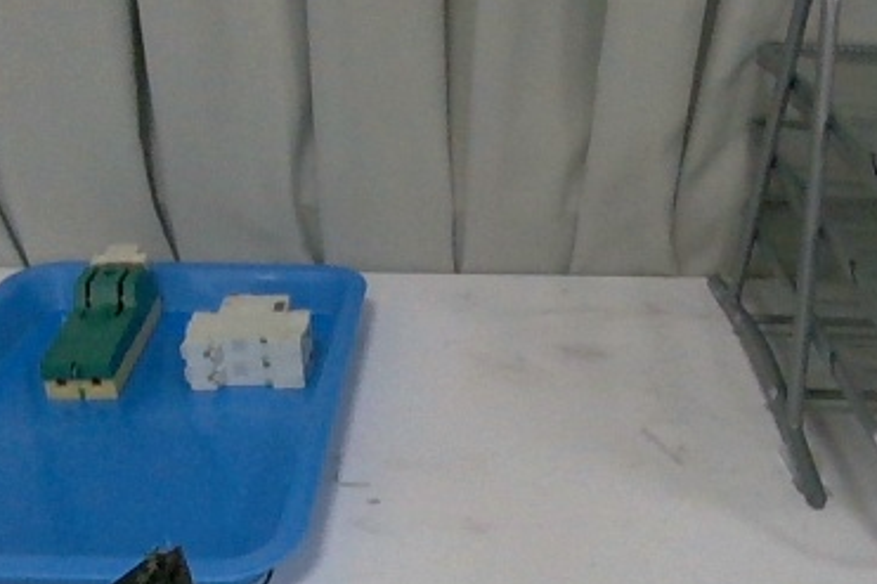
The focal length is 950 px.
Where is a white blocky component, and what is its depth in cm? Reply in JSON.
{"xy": [251, 339], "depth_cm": 59.3}
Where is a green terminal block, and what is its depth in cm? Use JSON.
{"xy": [93, 351], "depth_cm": 59.6}
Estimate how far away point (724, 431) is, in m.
0.582
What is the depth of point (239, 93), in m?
0.668
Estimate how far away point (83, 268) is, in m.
0.701
